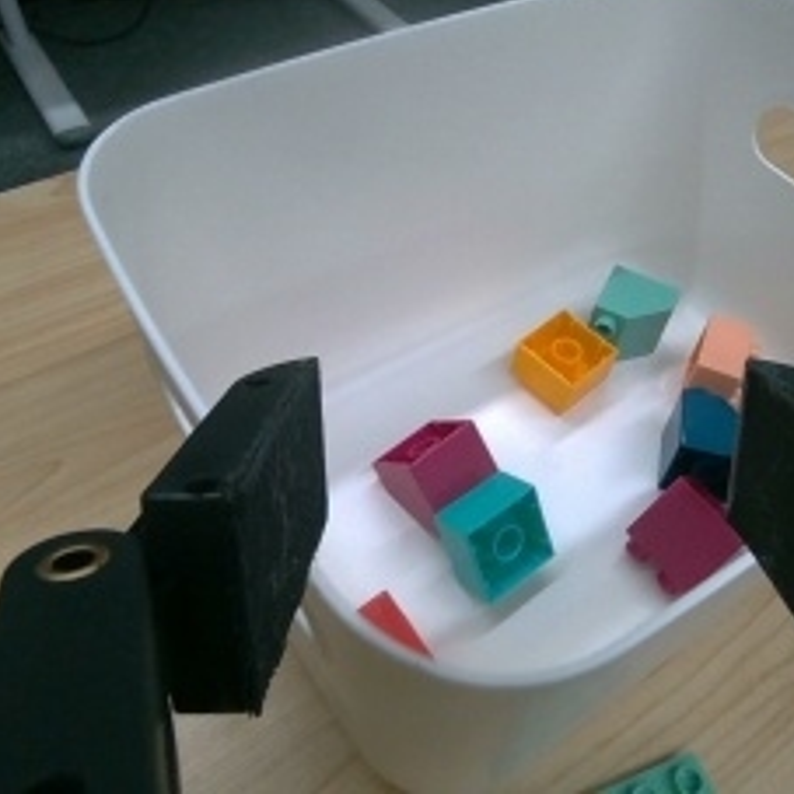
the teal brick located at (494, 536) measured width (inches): 1.5
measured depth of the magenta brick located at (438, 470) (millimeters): 270
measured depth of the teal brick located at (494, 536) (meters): 0.257
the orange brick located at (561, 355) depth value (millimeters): 329
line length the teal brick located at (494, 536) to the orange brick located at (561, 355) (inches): 4.0
